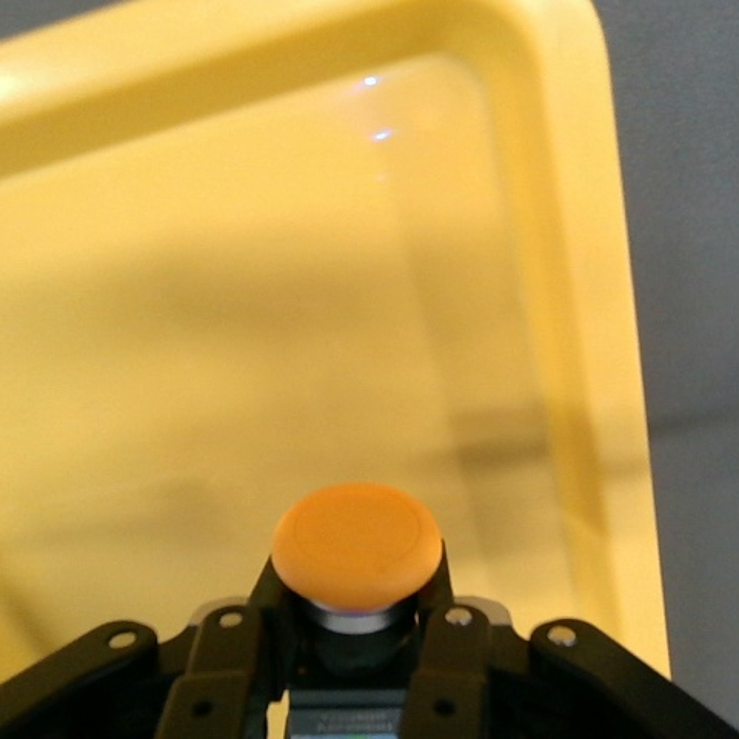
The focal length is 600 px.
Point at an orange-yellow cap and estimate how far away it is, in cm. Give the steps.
Location: (356, 547)
Opposite edges: (273, 547), (441, 547)
Apparent size = 441 - 273 = 168 px
Real size ≈ 3.8 cm
Distance from the camera = focal length * real size / apparent size = 600 * 3.8 / 168 = 13.6 cm
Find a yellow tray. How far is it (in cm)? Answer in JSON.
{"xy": [233, 257], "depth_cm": 17.3}
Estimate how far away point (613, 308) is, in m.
0.153
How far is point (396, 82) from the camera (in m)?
0.154
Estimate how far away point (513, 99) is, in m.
0.146
